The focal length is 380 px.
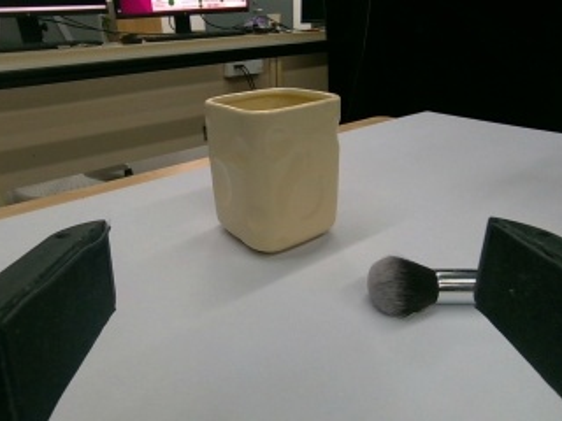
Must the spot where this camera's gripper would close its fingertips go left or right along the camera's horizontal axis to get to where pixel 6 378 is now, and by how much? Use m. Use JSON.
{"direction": "left", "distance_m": 0.042}

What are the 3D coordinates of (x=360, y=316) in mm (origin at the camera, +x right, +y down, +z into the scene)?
(47, 63, 231)

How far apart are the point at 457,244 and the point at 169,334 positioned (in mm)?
221

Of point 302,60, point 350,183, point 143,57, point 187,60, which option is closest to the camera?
point 350,183

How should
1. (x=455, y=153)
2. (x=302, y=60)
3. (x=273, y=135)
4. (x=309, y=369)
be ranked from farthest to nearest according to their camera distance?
(x=302, y=60) → (x=455, y=153) → (x=273, y=135) → (x=309, y=369)

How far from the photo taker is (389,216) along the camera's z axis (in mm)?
346

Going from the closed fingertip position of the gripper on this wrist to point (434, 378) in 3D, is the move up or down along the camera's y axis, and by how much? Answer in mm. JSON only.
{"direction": "down", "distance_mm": 74}

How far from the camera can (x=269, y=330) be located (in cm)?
22.1

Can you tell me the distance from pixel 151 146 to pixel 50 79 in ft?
1.83

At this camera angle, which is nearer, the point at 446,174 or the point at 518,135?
the point at 446,174

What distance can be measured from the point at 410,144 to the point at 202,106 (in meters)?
1.17

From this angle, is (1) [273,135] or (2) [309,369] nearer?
(2) [309,369]

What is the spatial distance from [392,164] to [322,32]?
1282 mm

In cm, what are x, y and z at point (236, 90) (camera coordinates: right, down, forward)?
(-19.1, -50.9, 160.1)

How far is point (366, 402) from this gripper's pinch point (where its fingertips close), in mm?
111

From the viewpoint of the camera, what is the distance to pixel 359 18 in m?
1.41

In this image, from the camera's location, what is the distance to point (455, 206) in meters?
0.36

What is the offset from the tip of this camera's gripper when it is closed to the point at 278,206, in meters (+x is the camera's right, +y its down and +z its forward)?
(-0.004, -0.011, 0.157)

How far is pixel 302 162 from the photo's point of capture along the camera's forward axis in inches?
10.58

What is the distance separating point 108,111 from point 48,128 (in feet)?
0.68

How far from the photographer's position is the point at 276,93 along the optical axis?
1.048ft

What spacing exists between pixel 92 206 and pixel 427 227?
325mm

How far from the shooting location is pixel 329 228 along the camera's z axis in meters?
0.31

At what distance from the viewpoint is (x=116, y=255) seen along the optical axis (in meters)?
0.30

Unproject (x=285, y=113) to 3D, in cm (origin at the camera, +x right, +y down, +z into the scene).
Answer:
(0.2, -6.3, 24.6)

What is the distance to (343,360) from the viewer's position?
0.20 metres

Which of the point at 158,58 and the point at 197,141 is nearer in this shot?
the point at 158,58
